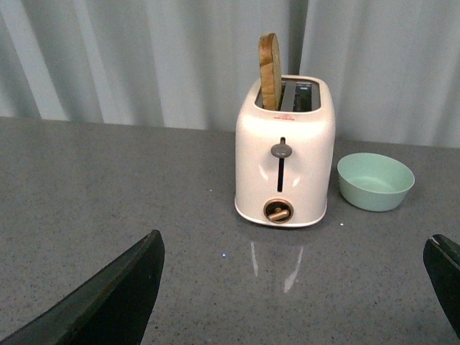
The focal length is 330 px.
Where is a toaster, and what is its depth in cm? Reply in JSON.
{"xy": [284, 145], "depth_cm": 37.1}
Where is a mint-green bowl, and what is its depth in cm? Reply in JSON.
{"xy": [375, 182], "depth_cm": 57.1}
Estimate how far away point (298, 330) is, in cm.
33.1
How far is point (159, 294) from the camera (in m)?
0.366
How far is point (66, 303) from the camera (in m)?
0.068
